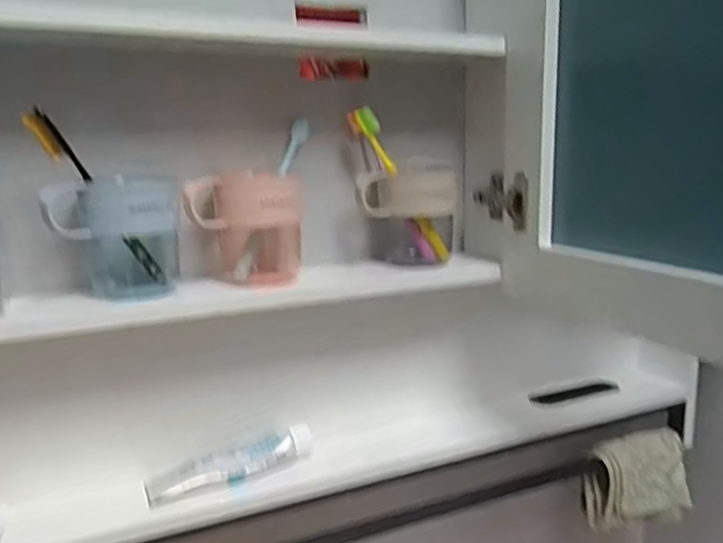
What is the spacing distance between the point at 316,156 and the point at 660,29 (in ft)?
1.19

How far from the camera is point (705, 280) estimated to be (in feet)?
1.55

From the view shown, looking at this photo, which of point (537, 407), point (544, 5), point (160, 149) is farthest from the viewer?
point (537, 407)

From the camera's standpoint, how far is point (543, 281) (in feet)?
2.06

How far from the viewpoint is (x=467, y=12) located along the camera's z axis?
0.71m

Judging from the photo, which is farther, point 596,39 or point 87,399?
point 596,39

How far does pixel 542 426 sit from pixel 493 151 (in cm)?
35.6

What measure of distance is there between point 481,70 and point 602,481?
52.3 cm

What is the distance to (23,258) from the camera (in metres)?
0.61

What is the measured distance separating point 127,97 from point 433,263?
357mm

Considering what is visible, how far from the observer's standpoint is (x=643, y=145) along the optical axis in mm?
652

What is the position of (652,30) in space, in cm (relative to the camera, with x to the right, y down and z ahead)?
(28.5, -23.6, 61.5)

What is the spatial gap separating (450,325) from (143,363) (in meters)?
0.33

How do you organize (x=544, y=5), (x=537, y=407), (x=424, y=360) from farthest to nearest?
(x=537, y=407)
(x=424, y=360)
(x=544, y=5)

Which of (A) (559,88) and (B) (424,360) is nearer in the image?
(A) (559,88)

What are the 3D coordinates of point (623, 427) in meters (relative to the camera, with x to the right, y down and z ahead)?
(0.339, 0.201, 0.810)

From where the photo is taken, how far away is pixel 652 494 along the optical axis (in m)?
0.79

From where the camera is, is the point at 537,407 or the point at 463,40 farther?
the point at 537,407

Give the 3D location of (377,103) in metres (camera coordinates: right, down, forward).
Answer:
(0.018, -0.191, 0.715)

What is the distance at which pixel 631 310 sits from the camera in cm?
58.4

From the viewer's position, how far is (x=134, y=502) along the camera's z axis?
616mm

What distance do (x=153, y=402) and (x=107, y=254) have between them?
6.16 inches

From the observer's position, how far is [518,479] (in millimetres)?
797
